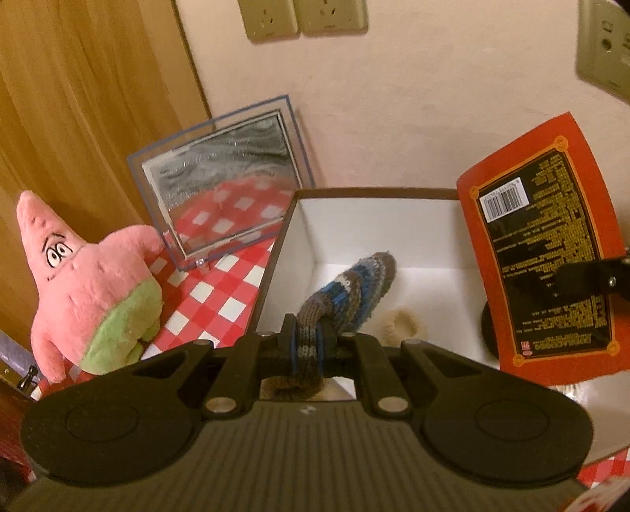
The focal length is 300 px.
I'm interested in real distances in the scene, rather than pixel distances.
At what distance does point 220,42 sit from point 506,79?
37.4cm

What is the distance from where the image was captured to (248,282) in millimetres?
367

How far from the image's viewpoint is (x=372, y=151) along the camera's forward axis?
1.150 feet

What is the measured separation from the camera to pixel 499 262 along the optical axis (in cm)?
16.4

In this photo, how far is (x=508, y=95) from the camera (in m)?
0.20

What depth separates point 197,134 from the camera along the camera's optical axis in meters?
0.32

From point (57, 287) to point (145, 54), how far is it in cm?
34.2

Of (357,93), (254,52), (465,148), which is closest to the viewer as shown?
(465,148)

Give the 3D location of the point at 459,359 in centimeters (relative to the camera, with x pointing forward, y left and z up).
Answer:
(7.5, -4.5, -3.3)

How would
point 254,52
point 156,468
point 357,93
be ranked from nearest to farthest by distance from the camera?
point 156,468 → point 357,93 → point 254,52

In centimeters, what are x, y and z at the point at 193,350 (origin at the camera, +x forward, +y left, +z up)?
(8.3, 3.6, -3.1)

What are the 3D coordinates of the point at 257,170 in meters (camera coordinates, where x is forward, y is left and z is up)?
(0.360, 0.064, 0.100)

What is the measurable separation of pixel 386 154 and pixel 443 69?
0.444 ft

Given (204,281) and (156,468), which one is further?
(204,281)

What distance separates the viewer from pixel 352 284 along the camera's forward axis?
0.16 meters

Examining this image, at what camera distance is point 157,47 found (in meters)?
0.33

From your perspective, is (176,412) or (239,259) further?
(239,259)

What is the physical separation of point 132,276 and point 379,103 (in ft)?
1.12

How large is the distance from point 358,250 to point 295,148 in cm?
15.2

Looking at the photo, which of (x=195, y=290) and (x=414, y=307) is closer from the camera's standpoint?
(x=414, y=307)

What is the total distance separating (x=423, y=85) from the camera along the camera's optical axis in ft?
0.82

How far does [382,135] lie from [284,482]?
350 mm

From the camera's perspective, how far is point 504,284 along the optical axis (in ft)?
0.53
